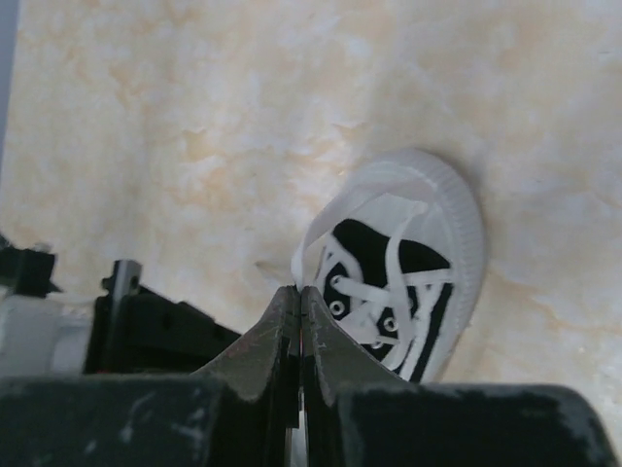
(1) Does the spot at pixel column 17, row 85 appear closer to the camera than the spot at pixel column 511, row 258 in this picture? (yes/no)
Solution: No.
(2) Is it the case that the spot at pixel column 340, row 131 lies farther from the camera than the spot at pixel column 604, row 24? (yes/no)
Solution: Yes.
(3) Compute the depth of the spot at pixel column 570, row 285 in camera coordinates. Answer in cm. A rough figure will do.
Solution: The depth is 24 centimeters.
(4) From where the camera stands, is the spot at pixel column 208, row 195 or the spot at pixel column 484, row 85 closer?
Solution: The spot at pixel column 484, row 85 sits closer.
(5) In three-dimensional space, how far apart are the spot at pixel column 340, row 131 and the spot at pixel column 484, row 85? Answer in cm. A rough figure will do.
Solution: Just about 10 centimeters.
